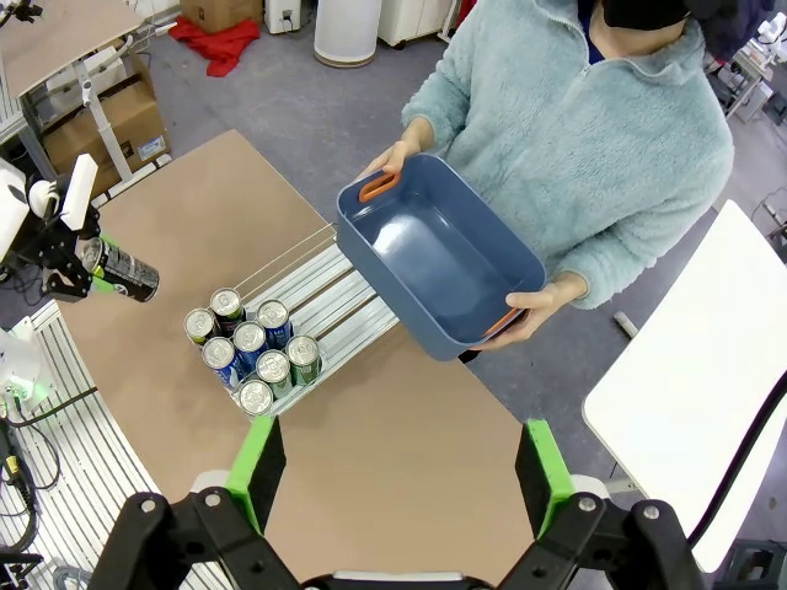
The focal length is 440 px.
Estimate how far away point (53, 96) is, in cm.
164.8
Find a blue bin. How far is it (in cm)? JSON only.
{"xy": [440, 258], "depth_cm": 70.2}
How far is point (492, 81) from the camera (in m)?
0.633
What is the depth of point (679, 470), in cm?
82.3
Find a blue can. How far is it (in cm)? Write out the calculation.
Location: (250, 343)
Edges: (237, 352), (265, 338)
Size in the image = sqrt((265 - 237)**2 + (352 - 338)**2) = 31 px
Physical size ~ 4.9 cm
Depth = focal length * physical size / size in the image = 440 * 4.9 / 31 = 69.5 cm
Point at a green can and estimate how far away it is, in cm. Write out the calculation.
Location: (304, 357)
Edges: (290, 363), (320, 356)
Size in the image = sqrt((320 - 290)**2 + (363 - 356)**2) = 31 px
Physical size ~ 4.8 cm
Depth = focal length * physical size / size in the image = 440 * 4.8 / 31 = 68.1 cm
